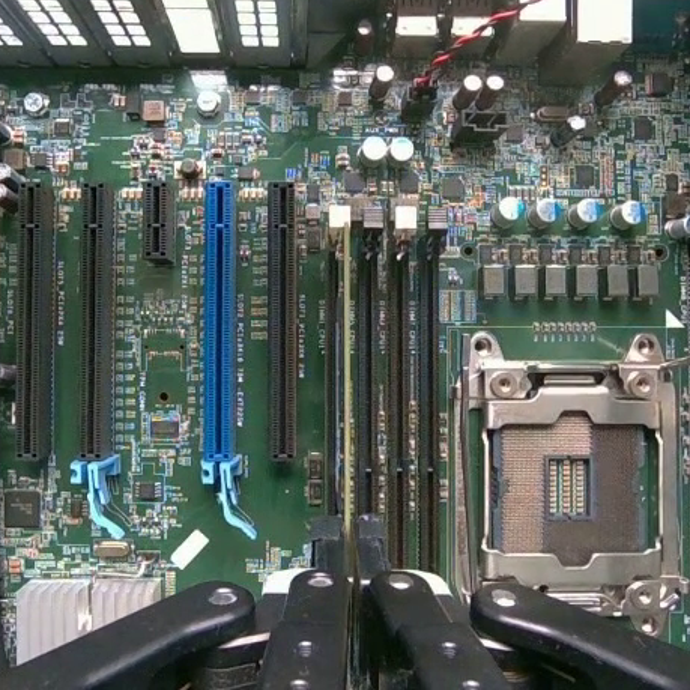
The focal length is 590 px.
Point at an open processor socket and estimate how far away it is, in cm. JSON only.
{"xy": [575, 480], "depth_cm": 19.7}
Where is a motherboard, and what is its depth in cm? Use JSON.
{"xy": [178, 149], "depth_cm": 20.2}
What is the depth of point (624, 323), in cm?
20.2
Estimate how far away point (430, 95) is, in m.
0.189
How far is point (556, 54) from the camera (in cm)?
18.9
